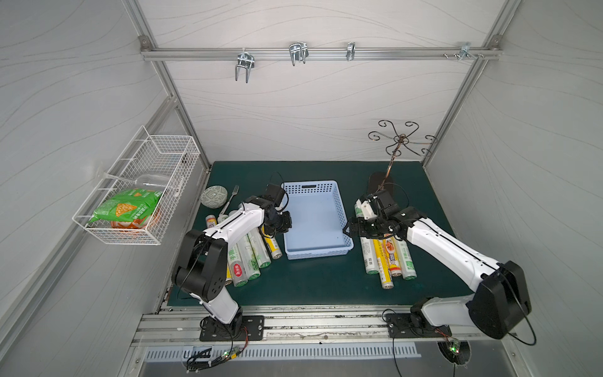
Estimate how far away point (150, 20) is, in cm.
76.6
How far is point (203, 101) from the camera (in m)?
0.978
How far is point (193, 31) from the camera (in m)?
0.790
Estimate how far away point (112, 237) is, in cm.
57.4
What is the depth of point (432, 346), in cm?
72.2
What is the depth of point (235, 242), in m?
0.535
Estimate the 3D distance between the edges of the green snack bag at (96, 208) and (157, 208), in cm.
12.2
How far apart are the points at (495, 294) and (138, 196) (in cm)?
80.3
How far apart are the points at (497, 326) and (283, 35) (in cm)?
96.4
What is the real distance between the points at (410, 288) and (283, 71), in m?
0.948
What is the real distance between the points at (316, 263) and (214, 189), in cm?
57.2
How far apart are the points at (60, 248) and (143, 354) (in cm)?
42.7
